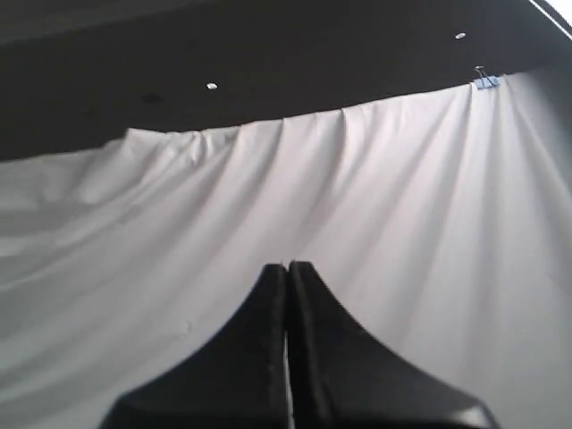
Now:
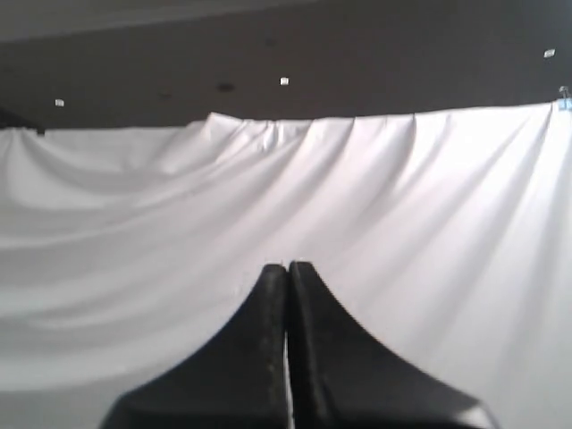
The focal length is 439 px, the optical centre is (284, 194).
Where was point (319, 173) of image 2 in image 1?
[255, 182]
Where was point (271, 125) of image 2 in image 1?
[197, 135]
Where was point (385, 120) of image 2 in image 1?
[314, 117]
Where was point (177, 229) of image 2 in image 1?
[107, 263]
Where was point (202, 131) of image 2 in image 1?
[122, 151]
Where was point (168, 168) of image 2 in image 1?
[89, 197]
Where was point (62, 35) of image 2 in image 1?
out of view
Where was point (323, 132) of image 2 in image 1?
[253, 137]
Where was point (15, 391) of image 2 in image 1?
out of view
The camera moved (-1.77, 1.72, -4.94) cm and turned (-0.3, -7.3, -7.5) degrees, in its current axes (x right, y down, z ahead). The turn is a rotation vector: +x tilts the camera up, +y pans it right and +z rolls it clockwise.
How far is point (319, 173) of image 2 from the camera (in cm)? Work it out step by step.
Match in image 1: (255, 182)
Lens distortion: small
With the camera's turn undone = (255, 182) rotated by (0.3, 7.3, 7.5) degrees = (313, 180)
Parallax in y = 180 - 173 = 7 px, too small to triangulate
Depth ~ 105.8 cm
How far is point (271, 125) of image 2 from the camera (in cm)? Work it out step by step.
Match in image 1: (197, 135)
Lens distortion: small
With the camera's turn undone = (197, 135) rotated by (0.3, 7.3, 7.5) degrees = (262, 127)
Parallax in x = 262 - 271 = -9 px, too small to triangulate
Depth ~ 112.3 cm
